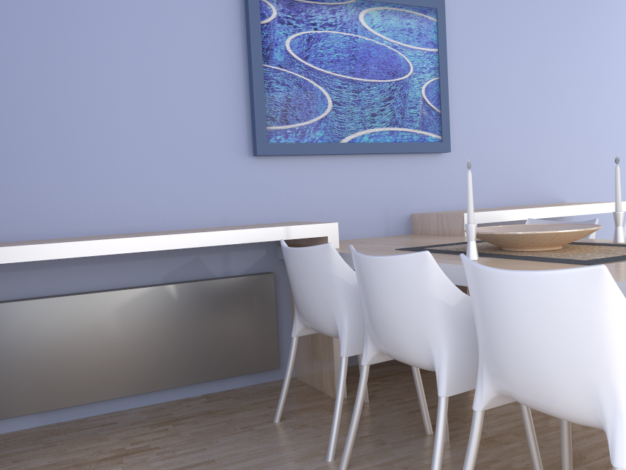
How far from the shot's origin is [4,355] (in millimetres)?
2655

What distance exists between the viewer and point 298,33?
10.7ft

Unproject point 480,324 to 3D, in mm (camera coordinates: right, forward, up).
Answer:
(429, 1602, -230)

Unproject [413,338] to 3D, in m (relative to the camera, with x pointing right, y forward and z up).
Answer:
(0.30, 1.89, -0.31)

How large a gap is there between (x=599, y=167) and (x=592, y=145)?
16 cm

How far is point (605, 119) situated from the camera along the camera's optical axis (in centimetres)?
446

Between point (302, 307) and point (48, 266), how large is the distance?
3.91ft

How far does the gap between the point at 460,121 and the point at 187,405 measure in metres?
2.31

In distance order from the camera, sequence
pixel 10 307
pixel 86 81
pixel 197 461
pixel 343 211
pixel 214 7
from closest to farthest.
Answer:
pixel 197 461, pixel 10 307, pixel 86 81, pixel 214 7, pixel 343 211

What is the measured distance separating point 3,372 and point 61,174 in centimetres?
89

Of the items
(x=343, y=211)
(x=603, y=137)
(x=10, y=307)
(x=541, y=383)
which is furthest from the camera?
(x=603, y=137)

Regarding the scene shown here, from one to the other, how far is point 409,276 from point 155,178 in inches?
63.9

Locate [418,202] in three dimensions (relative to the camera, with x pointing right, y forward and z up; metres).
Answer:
(0.63, 3.73, 0.20)

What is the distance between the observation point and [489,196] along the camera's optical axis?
398cm

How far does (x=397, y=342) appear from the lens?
1952 mm

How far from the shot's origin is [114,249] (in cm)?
248

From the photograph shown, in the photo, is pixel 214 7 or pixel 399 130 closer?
pixel 214 7

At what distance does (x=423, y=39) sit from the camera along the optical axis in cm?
363

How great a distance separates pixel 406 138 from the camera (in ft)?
11.8

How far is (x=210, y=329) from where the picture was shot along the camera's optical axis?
3074 millimetres

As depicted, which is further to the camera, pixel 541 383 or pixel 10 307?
pixel 10 307

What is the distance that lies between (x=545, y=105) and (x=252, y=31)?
7.01 feet

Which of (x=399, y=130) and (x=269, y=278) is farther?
(x=399, y=130)
